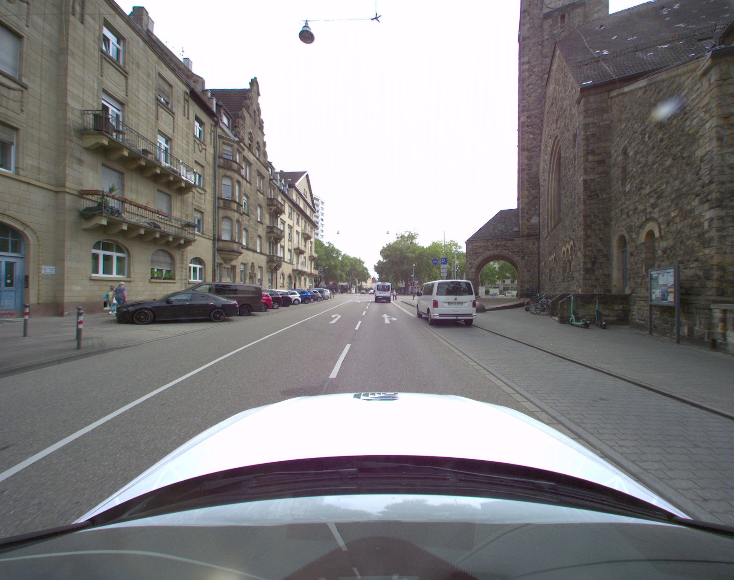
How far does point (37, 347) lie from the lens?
6835 mm

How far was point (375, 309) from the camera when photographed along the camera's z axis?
2149 cm

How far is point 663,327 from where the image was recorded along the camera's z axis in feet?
26.9

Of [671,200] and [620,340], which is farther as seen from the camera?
[671,200]

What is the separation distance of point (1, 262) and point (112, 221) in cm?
381

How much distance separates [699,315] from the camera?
266 inches

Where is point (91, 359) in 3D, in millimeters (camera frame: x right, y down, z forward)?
(-6561, 1636, 6430)

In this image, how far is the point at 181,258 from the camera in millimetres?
18906

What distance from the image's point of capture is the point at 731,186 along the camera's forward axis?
6.36 metres

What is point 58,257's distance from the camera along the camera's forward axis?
11.9 meters

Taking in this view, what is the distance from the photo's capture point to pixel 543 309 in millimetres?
15157

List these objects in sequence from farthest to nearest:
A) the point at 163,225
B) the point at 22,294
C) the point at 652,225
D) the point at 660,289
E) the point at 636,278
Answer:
the point at 163,225, the point at 22,294, the point at 636,278, the point at 652,225, the point at 660,289

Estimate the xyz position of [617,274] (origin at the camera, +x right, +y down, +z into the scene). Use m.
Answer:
(10.82, -0.62, 12.11)

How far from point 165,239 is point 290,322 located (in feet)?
32.7

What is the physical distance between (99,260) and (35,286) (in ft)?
16.3

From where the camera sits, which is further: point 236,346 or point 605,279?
point 605,279

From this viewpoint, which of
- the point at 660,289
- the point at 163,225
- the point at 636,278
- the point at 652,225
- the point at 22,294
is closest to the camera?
the point at 660,289

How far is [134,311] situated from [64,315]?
3.66 meters

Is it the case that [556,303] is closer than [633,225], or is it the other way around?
[633,225]

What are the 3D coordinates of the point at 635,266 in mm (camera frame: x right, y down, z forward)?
(9802, -806, 10226)

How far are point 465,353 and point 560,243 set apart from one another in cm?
1579

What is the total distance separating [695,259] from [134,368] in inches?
530

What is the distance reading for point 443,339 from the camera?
333 inches
